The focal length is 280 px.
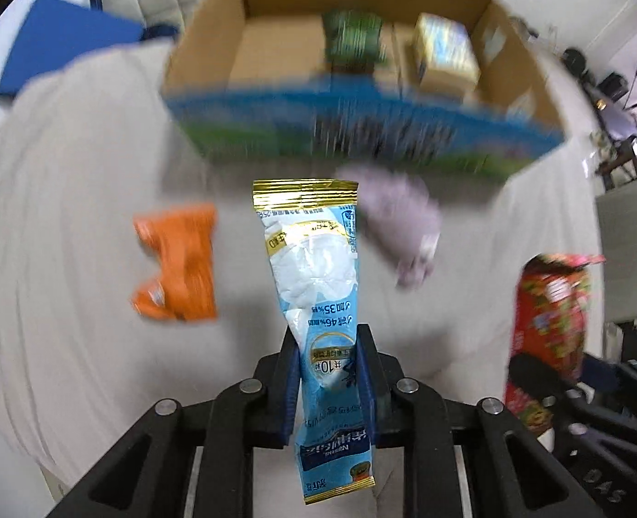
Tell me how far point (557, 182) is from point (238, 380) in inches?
18.48

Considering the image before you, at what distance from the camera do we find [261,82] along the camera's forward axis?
27.3 centimetres

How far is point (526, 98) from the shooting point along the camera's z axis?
19.1 cm

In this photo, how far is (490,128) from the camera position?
16.8 centimetres

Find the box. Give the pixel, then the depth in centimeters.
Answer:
(356, 128), 20.1 centimeters

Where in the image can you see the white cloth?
(71, 220)

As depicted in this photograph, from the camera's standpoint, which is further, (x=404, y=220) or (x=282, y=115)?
(x=404, y=220)

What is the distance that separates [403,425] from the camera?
0.210 ft

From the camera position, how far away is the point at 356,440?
10.6 cm

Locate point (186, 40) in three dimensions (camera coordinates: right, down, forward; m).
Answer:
(-0.120, -0.192, 0.171)

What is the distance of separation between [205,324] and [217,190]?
5.12 inches

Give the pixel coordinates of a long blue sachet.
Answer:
[315, 276]

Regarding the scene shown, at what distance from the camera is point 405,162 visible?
0.25m

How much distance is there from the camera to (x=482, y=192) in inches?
10.55

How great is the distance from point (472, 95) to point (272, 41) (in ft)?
0.90

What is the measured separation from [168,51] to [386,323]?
0.46m

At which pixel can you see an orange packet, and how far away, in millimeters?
[177, 262], 223 millimeters

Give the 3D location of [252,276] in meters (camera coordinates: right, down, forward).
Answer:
(-0.060, 0.016, 0.250)

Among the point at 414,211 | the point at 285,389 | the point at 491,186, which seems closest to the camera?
the point at 285,389

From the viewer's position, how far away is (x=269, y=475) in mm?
219

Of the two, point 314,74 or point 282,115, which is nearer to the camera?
point 282,115
